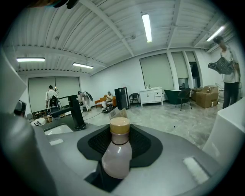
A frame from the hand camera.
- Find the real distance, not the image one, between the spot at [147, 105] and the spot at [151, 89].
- 0.81 metres
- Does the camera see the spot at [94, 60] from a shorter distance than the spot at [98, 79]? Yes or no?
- yes
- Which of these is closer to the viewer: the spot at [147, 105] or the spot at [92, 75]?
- the spot at [147, 105]
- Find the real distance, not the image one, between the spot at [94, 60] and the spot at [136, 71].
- 2.33 metres
